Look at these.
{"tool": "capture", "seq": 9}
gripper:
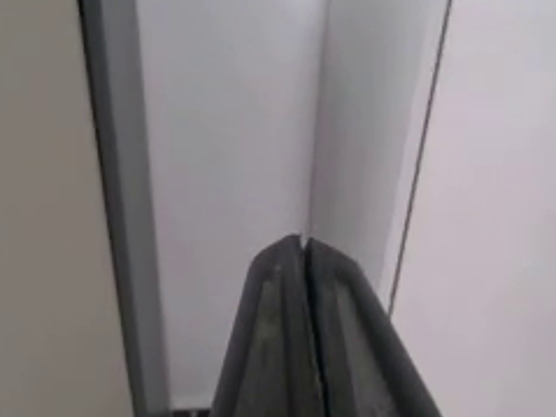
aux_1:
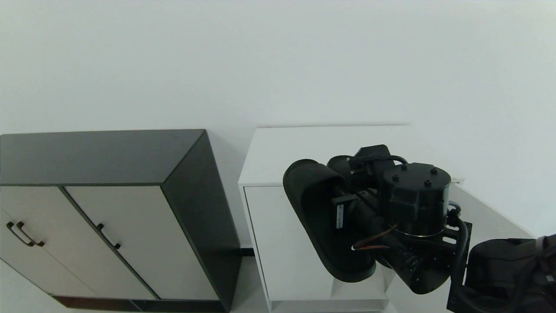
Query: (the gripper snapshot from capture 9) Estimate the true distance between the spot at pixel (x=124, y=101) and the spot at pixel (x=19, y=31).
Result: 10.9 cm.
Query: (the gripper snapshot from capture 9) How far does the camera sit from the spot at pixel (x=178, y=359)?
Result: 102.1 cm.
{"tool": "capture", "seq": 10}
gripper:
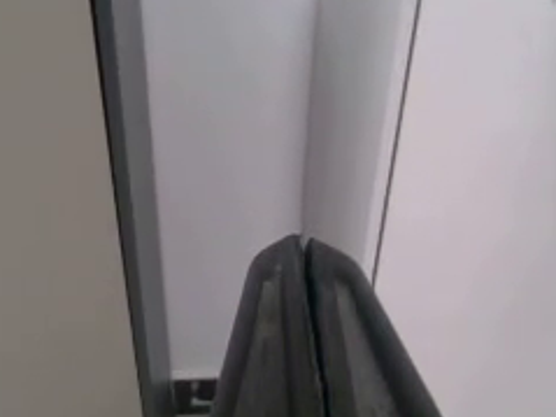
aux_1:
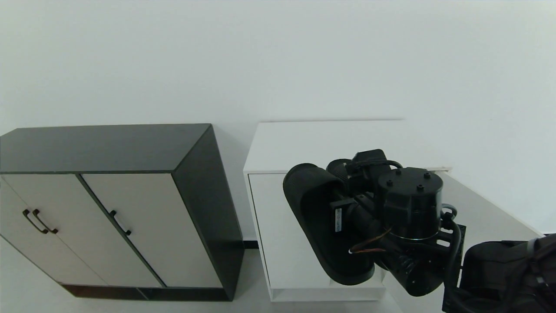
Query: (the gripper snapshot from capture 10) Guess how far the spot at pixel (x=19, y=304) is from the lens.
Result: 59.0 cm.
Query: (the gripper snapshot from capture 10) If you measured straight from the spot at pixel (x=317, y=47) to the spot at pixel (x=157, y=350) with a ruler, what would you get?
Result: 34.2 cm.
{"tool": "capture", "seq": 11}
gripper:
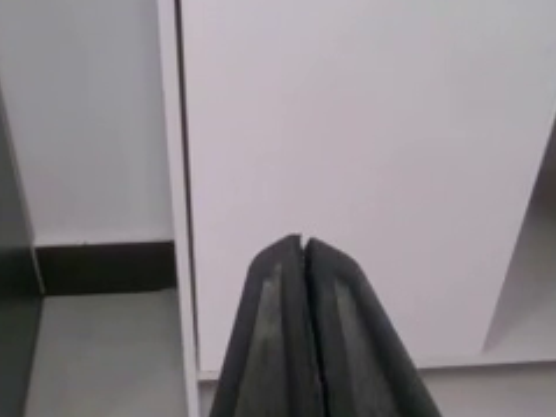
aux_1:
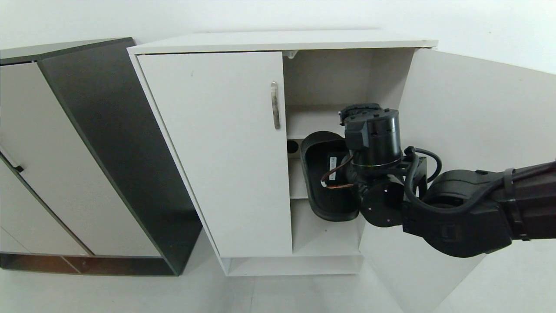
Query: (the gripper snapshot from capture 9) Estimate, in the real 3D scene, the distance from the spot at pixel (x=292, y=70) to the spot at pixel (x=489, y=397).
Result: 35.9 cm.
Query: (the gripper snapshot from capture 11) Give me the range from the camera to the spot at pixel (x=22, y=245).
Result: 84.0 cm.
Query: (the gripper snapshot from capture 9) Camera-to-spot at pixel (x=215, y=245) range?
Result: 89.9 cm.
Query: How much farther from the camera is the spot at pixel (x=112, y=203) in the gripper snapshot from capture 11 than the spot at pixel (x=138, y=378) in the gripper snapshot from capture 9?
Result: 32.3 cm.
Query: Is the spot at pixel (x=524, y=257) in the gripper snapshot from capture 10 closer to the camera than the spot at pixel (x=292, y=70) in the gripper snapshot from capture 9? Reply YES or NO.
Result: YES.
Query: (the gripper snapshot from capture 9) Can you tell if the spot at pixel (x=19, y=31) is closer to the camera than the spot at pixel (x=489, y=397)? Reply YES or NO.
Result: YES.
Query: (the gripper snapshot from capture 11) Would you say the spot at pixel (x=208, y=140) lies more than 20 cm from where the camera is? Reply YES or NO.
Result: YES.
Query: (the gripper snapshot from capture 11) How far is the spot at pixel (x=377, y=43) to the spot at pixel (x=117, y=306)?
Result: 54.5 cm.
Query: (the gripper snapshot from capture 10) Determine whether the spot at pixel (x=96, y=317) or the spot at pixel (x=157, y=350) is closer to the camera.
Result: The spot at pixel (x=96, y=317).
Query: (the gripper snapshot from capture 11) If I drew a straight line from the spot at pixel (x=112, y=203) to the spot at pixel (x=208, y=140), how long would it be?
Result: 40.9 cm.
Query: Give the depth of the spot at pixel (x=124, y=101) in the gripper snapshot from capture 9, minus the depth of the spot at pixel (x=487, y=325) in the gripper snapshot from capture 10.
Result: -17.1 cm.
